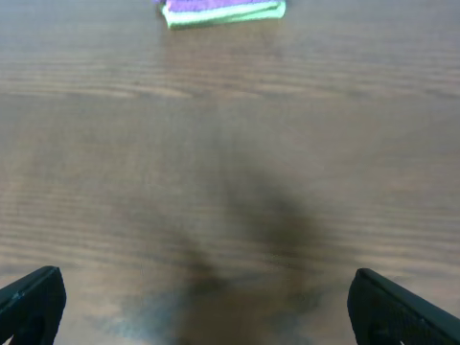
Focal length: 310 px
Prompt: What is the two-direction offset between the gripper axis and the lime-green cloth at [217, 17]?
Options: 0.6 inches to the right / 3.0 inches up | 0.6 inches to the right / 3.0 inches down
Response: 0.6 inches to the right / 3.0 inches up

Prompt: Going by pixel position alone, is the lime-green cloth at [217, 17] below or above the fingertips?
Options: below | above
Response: above

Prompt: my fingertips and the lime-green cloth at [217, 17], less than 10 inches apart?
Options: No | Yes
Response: No

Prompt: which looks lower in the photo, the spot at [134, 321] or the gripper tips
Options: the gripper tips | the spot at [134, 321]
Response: the spot at [134, 321]

